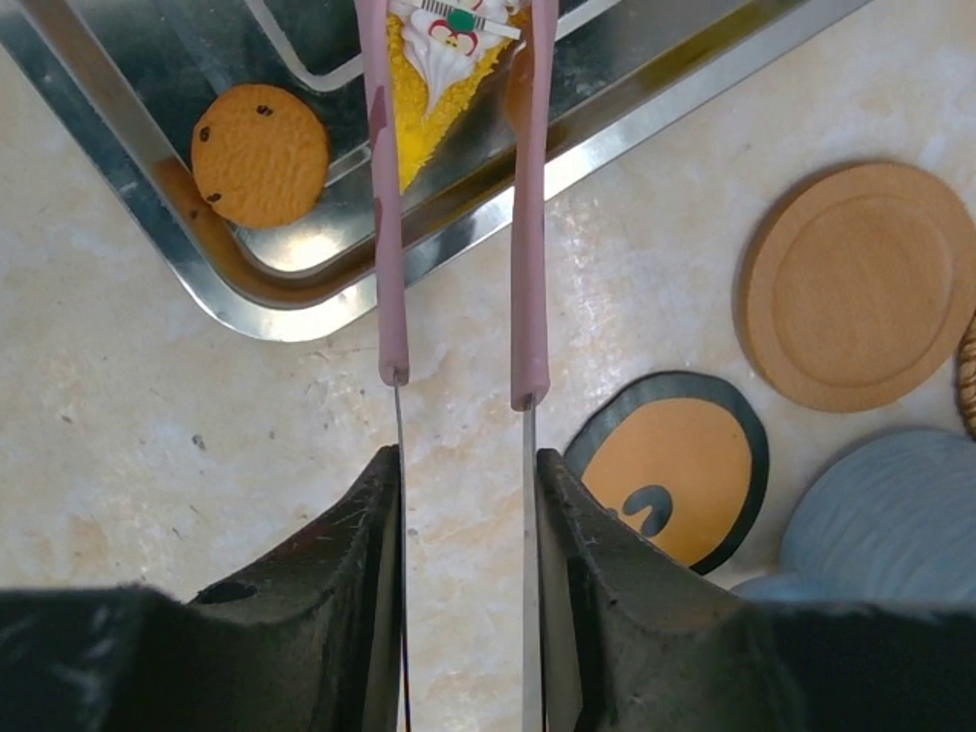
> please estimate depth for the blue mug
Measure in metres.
around 0.210 meters
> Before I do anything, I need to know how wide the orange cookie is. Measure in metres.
around 0.041 meters
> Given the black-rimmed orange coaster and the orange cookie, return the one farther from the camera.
the black-rimmed orange coaster
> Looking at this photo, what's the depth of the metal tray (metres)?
around 0.199 meters
